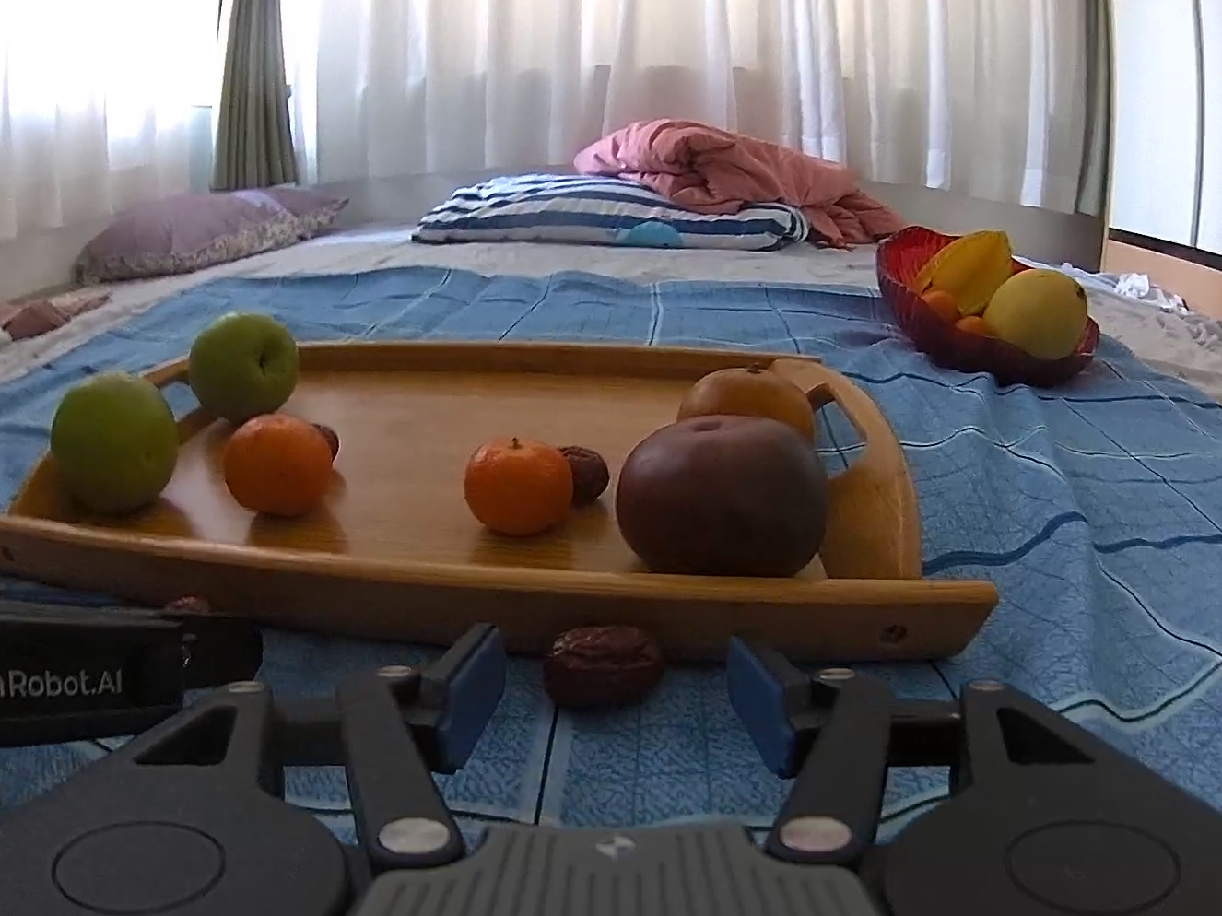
[request] Can you tell how far the red bowl is from the camera? Use a full sentence.
[reply] Along the camera's viewing axis, the red bowl is 581 mm out.
[request] For a two-finger grasp, how wide is the small orange fruit at (515, 482)? Use a full sentence.
[reply] For the small orange fruit at (515, 482), the width is 37 mm.
[request] How far does the camera sit from the small orange fruit at (515, 482)? Use a full sentence.
[reply] The small orange fruit at (515, 482) is at a depth of 222 mm.
[request] Need depth of the pink blanket at (710, 170) from the camera. Use a full sentence.
[reply] In this image, the depth of the pink blanket at (710, 170) is roughly 1120 mm.
[request] Can you tell how far the dark fruit at (725, 495) is from the camera? Use a full sentence.
[reply] The image puts the dark fruit at (725, 495) at a depth of 189 mm.
